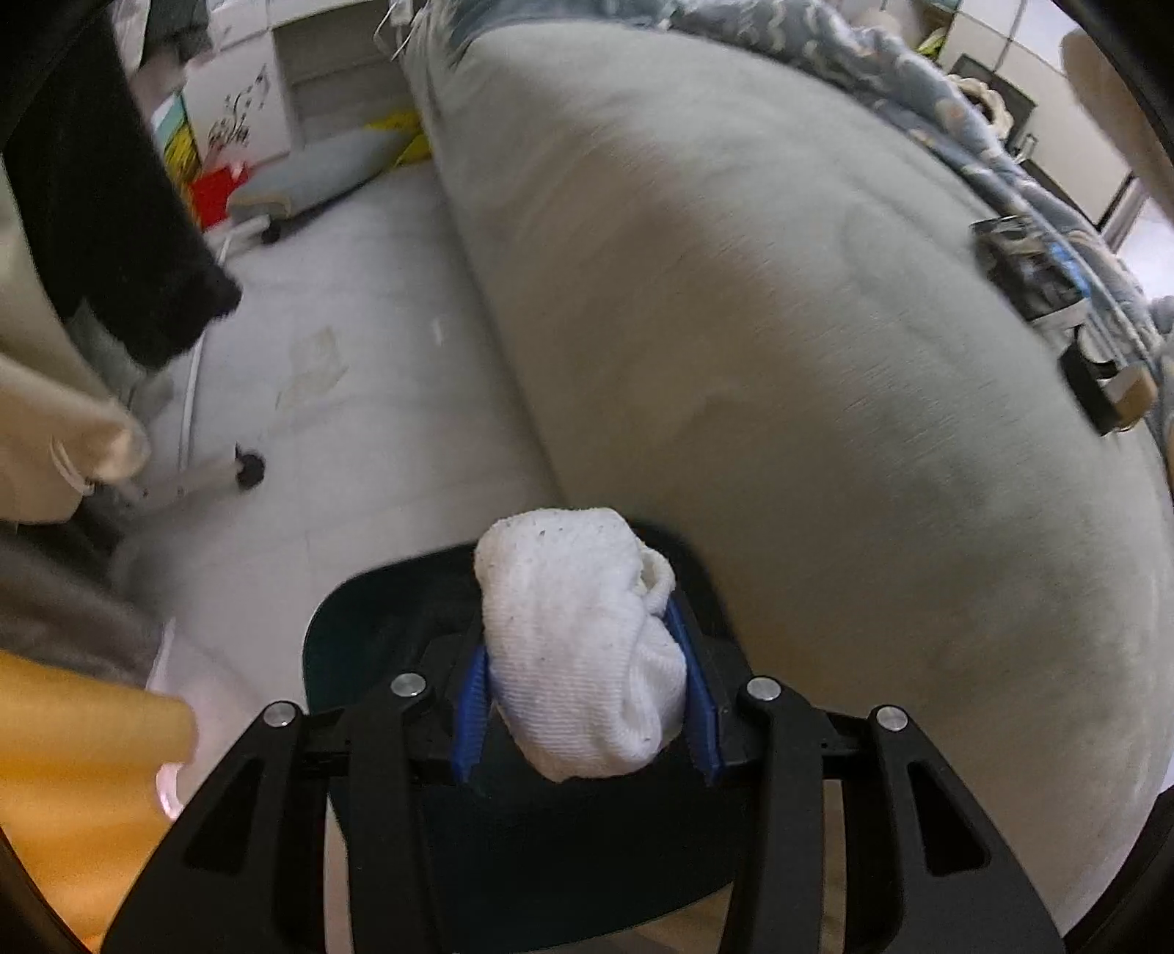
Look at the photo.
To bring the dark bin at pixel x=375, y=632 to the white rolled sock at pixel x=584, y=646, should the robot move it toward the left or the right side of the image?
right
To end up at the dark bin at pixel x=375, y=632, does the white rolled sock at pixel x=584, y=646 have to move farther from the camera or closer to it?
farther
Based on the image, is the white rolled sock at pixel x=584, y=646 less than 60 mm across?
yes
